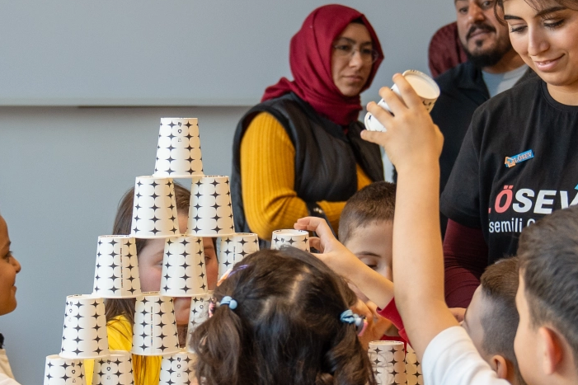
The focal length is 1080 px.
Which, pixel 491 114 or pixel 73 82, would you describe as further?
pixel 73 82

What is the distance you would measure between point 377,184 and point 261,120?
0.91 m

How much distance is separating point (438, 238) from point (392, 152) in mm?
125

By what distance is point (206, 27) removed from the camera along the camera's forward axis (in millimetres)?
4324

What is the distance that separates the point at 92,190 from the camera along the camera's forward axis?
4.27m

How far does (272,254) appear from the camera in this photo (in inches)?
57.9

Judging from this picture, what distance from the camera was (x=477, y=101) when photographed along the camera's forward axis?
12.1 ft

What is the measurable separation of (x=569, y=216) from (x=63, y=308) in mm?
3279

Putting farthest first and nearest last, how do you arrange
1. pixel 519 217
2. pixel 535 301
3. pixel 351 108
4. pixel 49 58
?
pixel 49 58 → pixel 351 108 → pixel 519 217 → pixel 535 301

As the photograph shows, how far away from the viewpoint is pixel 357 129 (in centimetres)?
346

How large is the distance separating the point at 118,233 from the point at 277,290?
3.12 feet

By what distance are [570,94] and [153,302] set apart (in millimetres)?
786

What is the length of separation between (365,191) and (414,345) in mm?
1011

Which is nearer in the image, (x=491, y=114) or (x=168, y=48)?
(x=491, y=114)

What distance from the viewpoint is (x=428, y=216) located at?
1336mm

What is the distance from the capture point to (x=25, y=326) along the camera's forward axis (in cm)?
418

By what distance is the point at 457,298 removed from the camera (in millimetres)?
1931

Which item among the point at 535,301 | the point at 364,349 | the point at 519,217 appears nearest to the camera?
the point at 535,301

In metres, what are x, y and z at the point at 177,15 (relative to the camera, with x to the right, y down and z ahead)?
(-0.44, -0.70, 4.28)

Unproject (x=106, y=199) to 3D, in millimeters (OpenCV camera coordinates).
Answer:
(-726, 30, 4284)

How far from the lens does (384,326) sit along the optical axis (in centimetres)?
210

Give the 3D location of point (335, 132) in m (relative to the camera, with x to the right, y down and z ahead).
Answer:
(0.14, -0.18, 3.35)

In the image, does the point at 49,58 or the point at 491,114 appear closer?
the point at 491,114
